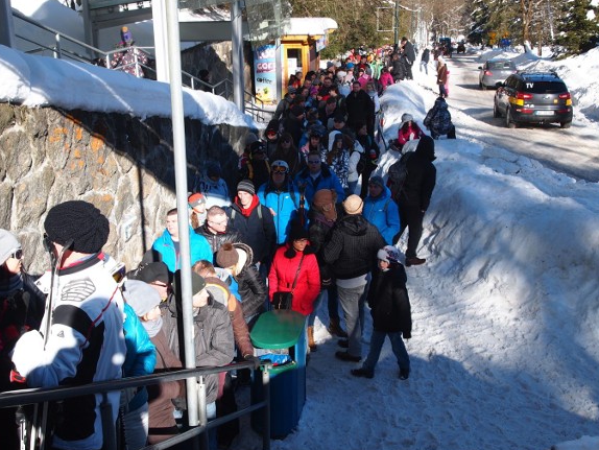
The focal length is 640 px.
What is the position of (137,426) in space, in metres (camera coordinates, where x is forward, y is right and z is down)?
(3.45, -0.88, 1.10)

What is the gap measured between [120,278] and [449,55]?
6521cm

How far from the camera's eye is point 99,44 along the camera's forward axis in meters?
15.1

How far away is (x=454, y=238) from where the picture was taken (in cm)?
899

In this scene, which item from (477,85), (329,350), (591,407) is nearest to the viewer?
(591,407)

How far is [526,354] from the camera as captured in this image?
6.43 metres

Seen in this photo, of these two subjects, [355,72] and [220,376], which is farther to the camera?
[355,72]

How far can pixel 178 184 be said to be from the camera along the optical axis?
3141 millimetres

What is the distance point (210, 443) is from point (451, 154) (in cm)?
937

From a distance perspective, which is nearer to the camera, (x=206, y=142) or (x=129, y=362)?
(x=129, y=362)

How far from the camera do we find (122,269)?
420cm

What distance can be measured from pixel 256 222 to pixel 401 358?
208 centimetres

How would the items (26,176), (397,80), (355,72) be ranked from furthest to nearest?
(397,80) > (355,72) > (26,176)

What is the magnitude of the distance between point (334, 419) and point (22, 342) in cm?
337

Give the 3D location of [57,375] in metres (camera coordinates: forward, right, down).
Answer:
(2.52, -0.96, 0.60)

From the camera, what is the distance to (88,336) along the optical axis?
259 cm

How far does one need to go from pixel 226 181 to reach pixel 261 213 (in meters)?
3.08

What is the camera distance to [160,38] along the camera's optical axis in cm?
813

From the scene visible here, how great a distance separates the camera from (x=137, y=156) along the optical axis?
636cm

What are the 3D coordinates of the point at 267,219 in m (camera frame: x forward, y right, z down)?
(6.91, -0.35, -0.06)

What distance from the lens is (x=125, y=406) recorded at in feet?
10.9

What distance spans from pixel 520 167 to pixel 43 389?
11.1 metres

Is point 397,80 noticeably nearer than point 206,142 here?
No
